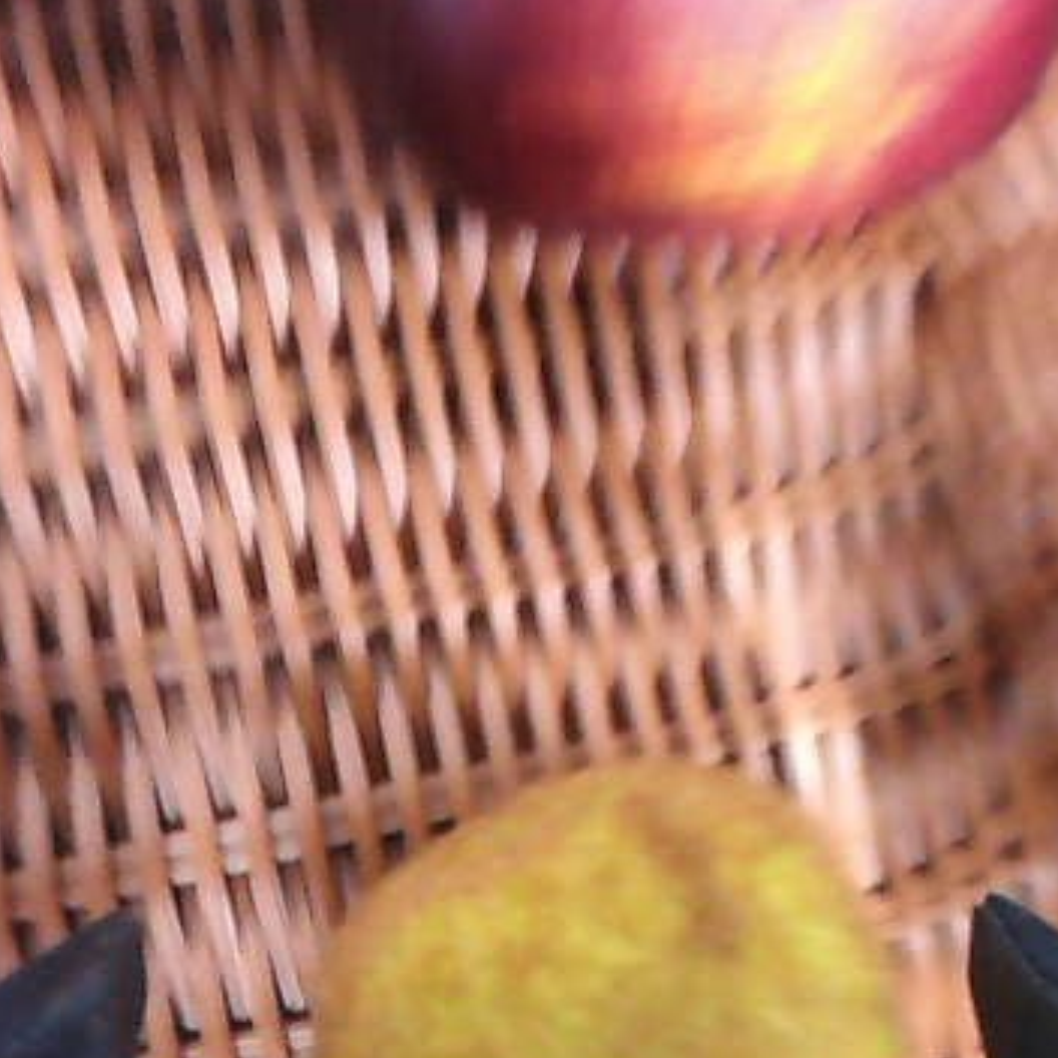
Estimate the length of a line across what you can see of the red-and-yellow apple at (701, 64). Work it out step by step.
Actual size: about 5.9 cm
Opposite edges: (347, 64), (1047, 64)
Apparent size = 1047 - 347 = 700 px
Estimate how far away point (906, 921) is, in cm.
15.1
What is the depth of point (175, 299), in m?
0.145
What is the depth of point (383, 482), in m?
0.147
